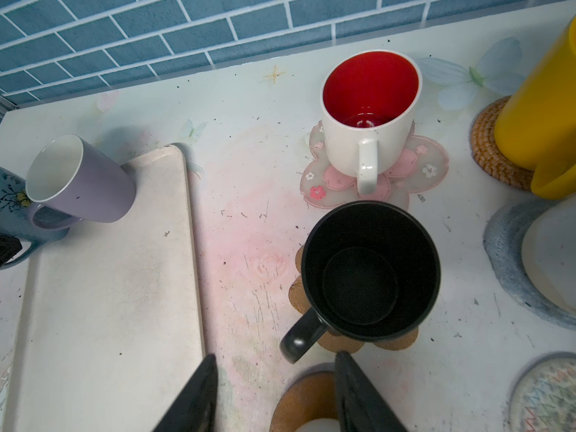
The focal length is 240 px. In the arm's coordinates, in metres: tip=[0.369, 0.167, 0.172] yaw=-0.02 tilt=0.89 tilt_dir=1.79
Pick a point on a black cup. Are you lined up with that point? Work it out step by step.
Black cup: at (371, 261)
Where the gripper would land if it went straight down: (303, 350)
Offset right in the image ≈ 0.059 m
Offset up in the image ≈ 0.071 m
Image right, in the arm's axes = (cos(yaw), sin(yaw)) = (cos(-0.02), sin(-0.02)) = (1.000, -0.020)
Image up, in the arm's axes = (-sin(yaw), cos(yaw)) = (0.020, 1.000)
Move = offset right * image right + offset up * image up = 0.059 * (1.000, -0.020) + 0.071 * (0.020, 1.000) = (0.060, 0.070) m
Target = tip + move = (0.369, 0.167) + (0.060, 0.070) = (0.429, 0.237) m
Distance to move = sqrt(0.060^2 + 0.070^2) = 0.092 m
Lined up (within 0.02 m)? 0.092 >= 0.02, so no
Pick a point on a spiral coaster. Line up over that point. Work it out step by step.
Spiral coaster: at (501, 168)
Where the gripper would land if it went straight down: (303, 350)
Offset right in the image ≈ 0.191 m
Offset up in the image ≈ 0.154 m
Image right, in the arm's axes = (cos(yaw), sin(yaw)) = (cos(-0.02), sin(-0.02)) = (1.000, -0.020)
Image up, in the arm's axes = (-sin(yaw), cos(yaw)) = (0.020, 1.000)
Move = offset right * image right + offset up * image up = 0.191 * (1.000, -0.020) + 0.154 * (0.020, 1.000) = (0.194, 0.150) m
Target = tip + move = (0.369, 0.167) + (0.194, 0.150) = (0.563, 0.317) m
Distance to move = sqrt(0.194^2 + 0.150^2) = 0.245 m
Lined up already (within 0.02 m)? 0.245 >= 0.02, so no
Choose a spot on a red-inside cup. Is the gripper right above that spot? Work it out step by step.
Red-inside cup: at (371, 86)
Where the gripper would land if it went straight down: (303, 350)
Offset right in the image ≈ 0.076 m
Offset up in the image ≈ 0.228 m
Image right, in the arm's axes = (cos(yaw), sin(yaw)) = (cos(-0.02), sin(-0.02)) = (1.000, -0.020)
Image up, in the arm's axes = (-sin(yaw), cos(yaw)) = (0.020, 1.000)
Move = offset right * image right + offset up * image up = 0.076 * (1.000, -0.020) + 0.228 * (0.020, 1.000) = (0.081, 0.226) m
Target = tip + move = (0.369, 0.167) + (0.081, 0.226) = (0.450, 0.393) m
Distance to move = sqrt(0.081^2 + 0.226^2) = 0.240 m
Lined up (within 0.02 m)? 0.240 >= 0.02, so no
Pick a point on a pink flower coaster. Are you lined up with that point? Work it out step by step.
Pink flower coaster: at (417, 173)
Where the gripper would land if it went straight down: (303, 350)
Offset right in the image ≈ 0.118 m
Offset up in the image ≈ 0.160 m
Image right, in the arm's axes = (cos(yaw), sin(yaw)) = (cos(-0.02), sin(-0.02)) = (1.000, -0.020)
Image up, in the arm's axes = (-sin(yaw), cos(yaw)) = (0.020, 1.000)
Move = offset right * image right + offset up * image up = 0.118 * (1.000, -0.020) + 0.160 * (0.020, 1.000) = (0.121, 0.158) m
Target = tip + move = (0.369, 0.167) + (0.121, 0.158) = (0.490, 0.325) m
Distance to move = sqrt(0.121^2 + 0.158^2) = 0.199 m
Lined up (within 0.02 m)? 0.199 >= 0.02, so no
